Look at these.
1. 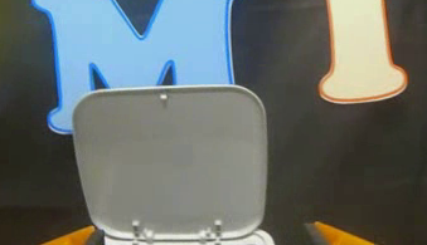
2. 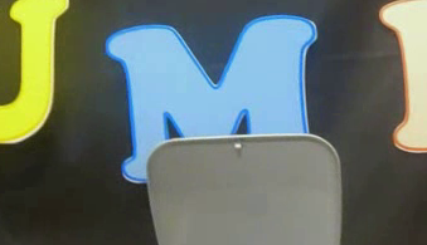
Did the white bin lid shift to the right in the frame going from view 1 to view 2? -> yes
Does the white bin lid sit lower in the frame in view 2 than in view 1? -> yes
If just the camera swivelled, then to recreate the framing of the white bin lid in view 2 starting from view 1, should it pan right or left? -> left
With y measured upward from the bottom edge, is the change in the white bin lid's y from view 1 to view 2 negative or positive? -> negative
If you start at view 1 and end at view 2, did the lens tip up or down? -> up
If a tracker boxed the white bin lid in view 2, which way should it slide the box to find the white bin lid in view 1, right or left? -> left
